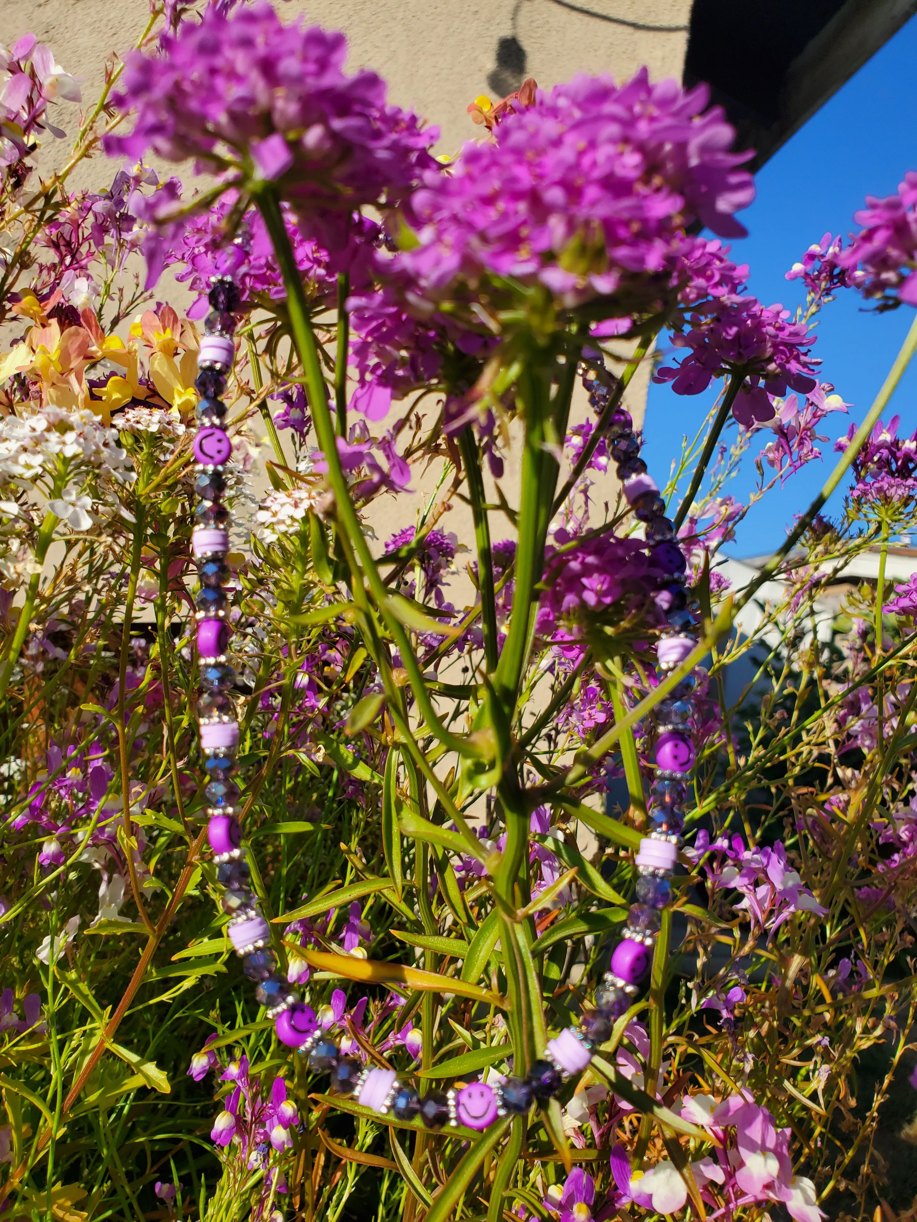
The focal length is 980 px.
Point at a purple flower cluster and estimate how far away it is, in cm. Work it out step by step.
Location: (582, 193)
Edges: (399, 259), (746, 154)
Span in the image = √((746 - 399)² + (259 - 154)²) = 363 px
True span ≈ 5.2 cm
Depth = focal length · true span / span in the image = 980 · 5.2 / 363 = 14.0 cm
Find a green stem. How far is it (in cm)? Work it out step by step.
Location: (331, 457)
Edges: (258, 188), (454, 750)
Span in the image = √((454 - 258)² + (750 - 188)²) = 595 px
True span ≈ 9.6 cm
Depth = focal length · true span / span in the image = 980 · 9.6 / 595 = 15.8 cm
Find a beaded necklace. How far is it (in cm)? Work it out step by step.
Location: (223, 780)
Edges: (223, 279), (522, 1110)
Span in the image = √((522 - 223)² + (1110 - 279)²) = 883 px
True span ≈ 18.4 cm
Depth = focal length · true span / span in the image = 980 · 18.4 / 883 = 20.4 cm
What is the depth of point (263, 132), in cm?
14.6
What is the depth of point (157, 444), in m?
0.26
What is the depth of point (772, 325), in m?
0.23
